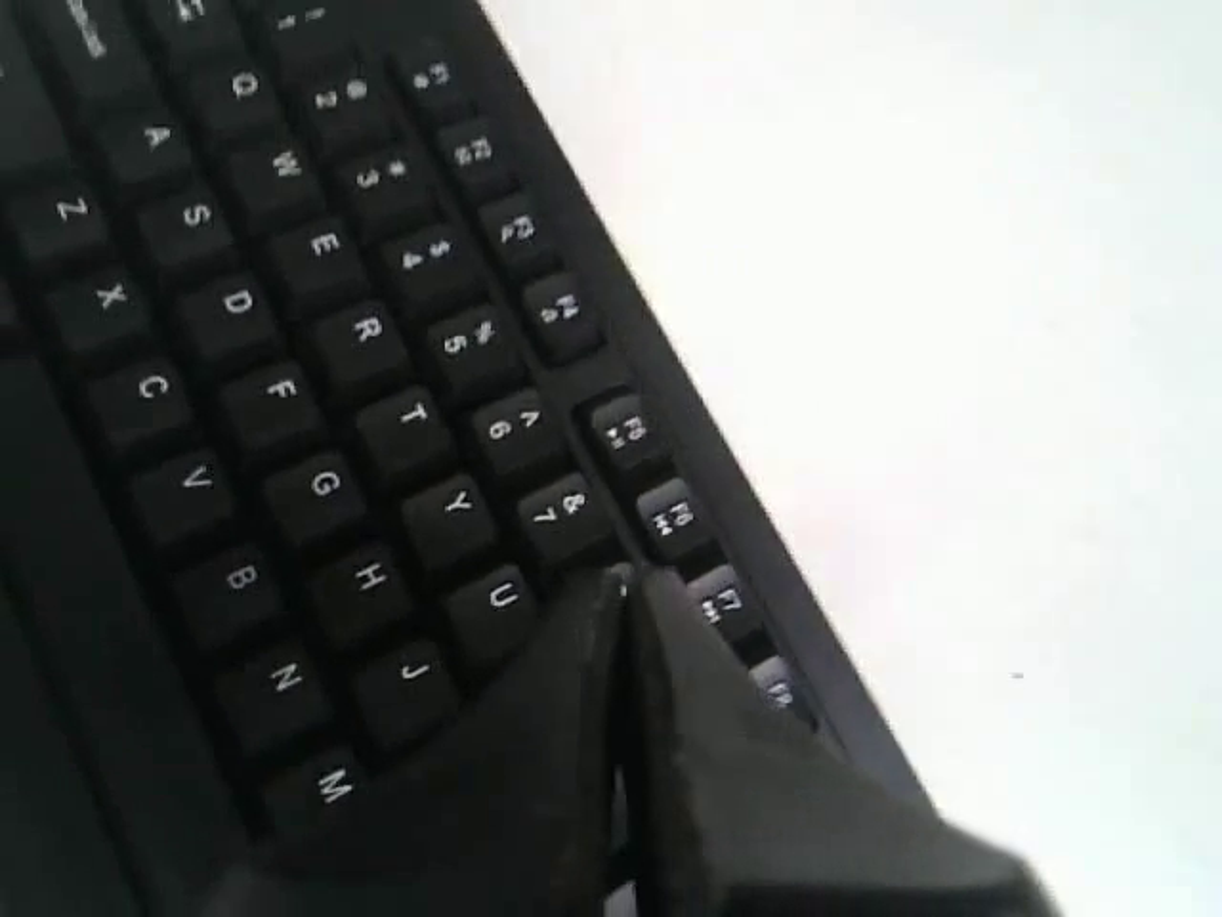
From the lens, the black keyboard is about 17cm away.
